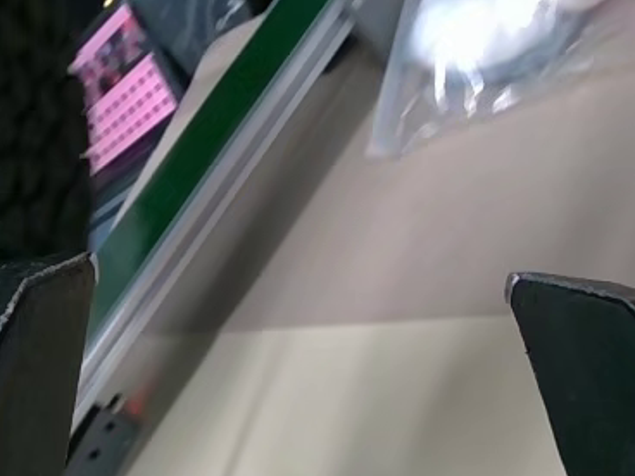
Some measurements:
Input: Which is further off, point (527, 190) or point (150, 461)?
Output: Point (150, 461).
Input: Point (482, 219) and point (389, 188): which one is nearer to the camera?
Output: Closer: point (482, 219)
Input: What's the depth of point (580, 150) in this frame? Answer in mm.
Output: Maybe 315 mm.
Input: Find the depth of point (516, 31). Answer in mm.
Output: That's 341 mm.
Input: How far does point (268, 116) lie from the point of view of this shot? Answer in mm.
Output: I'd say 410 mm.
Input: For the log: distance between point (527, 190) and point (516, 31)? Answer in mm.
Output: About 80 mm.
